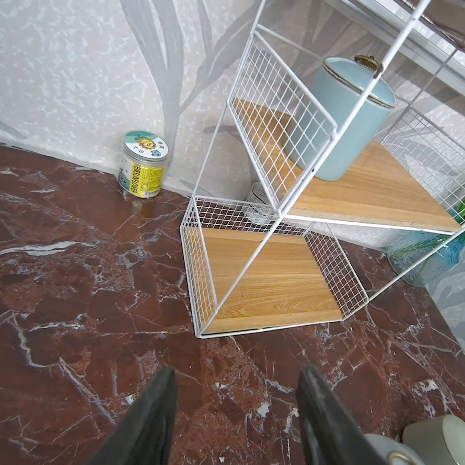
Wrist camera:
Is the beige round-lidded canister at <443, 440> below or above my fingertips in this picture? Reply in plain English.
In the picture, the beige round-lidded canister at <443, 440> is below the fingertips.
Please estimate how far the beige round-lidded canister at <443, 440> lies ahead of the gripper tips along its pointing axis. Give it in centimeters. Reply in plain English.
Looking down the gripper's axis, the fingertips are behind the beige round-lidded canister at <443, 440> by 13.3cm.
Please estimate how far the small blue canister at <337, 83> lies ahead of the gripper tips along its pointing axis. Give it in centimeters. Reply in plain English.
Looking down the gripper's axis, the fingertips are behind the small blue canister at <337, 83> by 19.6cm.
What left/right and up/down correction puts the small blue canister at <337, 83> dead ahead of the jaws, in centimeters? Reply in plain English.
Getting the TCP in line with the small blue canister at <337, 83> takes 8.9cm right and 9.3cm up.
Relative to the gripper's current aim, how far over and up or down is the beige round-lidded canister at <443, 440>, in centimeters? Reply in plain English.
You point straight at the beige round-lidded canister at <443, 440> after moving 28.2cm right and 30.9cm down.
